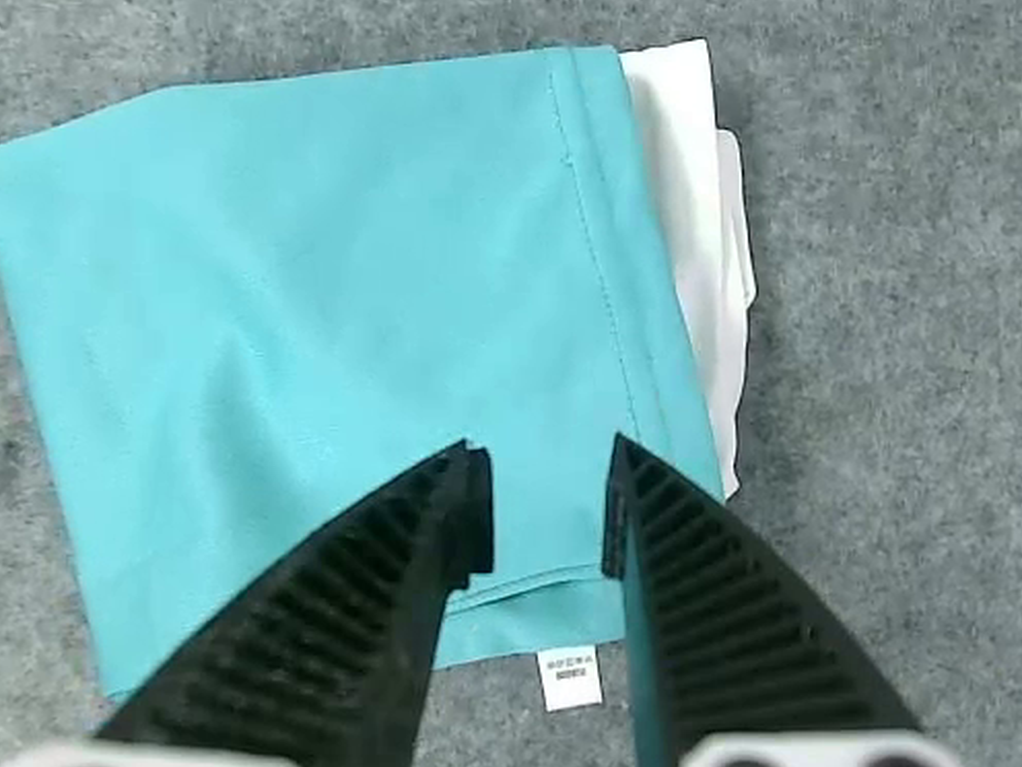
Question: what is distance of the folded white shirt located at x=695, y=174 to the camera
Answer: approximately 24.9 cm

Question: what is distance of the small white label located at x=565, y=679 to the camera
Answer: approximately 22.2 cm

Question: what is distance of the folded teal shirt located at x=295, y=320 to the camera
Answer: approximately 22.4 cm

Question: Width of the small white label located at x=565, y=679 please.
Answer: approximately 1.4 cm

